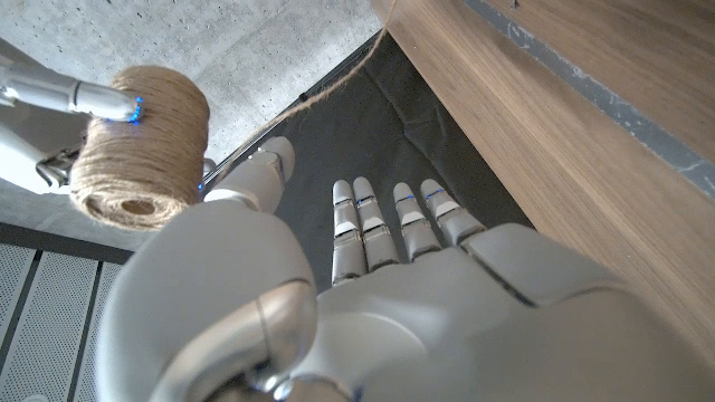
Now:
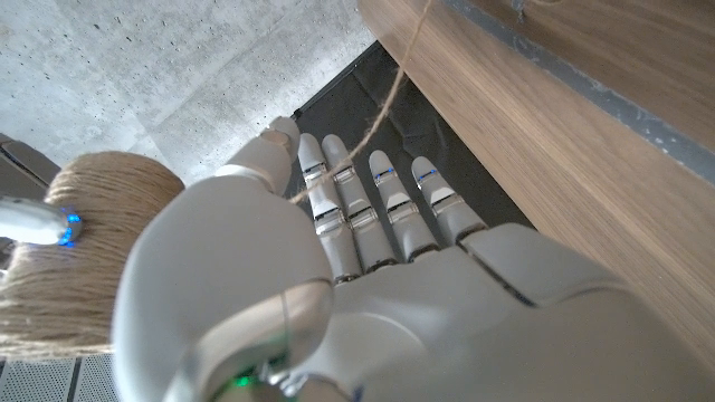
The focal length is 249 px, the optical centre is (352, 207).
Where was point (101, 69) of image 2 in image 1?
[111, 44]
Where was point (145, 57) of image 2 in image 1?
[155, 34]
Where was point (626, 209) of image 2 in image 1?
[601, 191]
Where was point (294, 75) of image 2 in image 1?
[300, 59]
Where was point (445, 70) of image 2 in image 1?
[446, 58]
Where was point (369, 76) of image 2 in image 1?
[374, 62]
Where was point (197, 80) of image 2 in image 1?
[205, 60]
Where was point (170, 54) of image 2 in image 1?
[179, 31]
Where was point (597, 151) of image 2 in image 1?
[577, 135]
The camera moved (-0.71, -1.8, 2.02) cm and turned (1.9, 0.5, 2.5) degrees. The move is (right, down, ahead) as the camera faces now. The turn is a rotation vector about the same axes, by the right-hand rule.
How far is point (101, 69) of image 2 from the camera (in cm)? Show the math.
In image 1: (111, 44)
Lens distortion: small, but non-square pixels can throw off triangulation
Depth by eye ≈ 65.0 cm
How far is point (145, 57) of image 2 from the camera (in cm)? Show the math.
In image 1: (155, 34)
Lens distortion: small, but non-square pixels can throw off triangulation
Depth by eye ≈ 66.3 cm
